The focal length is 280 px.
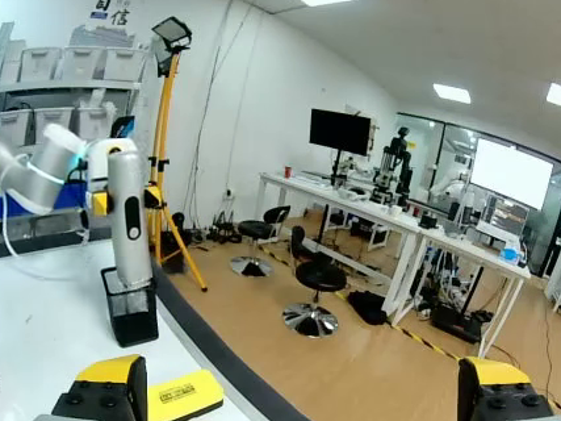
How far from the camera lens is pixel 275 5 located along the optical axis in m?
2.491

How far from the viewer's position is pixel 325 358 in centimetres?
139.0

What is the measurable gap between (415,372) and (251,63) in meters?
3.192

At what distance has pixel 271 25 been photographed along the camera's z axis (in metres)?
2.766

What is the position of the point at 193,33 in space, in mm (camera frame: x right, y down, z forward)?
(-860, -1725, 2196)

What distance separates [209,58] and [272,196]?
1.821m

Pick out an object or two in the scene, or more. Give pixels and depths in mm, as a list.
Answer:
- probe [128,229]: 323 mm

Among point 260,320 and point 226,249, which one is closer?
point 260,320

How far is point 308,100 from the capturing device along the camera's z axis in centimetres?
355.4

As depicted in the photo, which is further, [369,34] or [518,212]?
[369,34]

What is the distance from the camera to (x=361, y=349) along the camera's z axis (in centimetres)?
149.4

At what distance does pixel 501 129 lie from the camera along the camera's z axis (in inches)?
157.45

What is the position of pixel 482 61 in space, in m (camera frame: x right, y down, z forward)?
(2.343, -1.906, 2.313)

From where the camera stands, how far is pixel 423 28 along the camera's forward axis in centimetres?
223.6

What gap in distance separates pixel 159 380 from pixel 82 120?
1845mm

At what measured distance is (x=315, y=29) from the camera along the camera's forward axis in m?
3.046

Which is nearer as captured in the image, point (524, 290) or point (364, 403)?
point (364, 403)

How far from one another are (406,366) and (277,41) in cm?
346.5
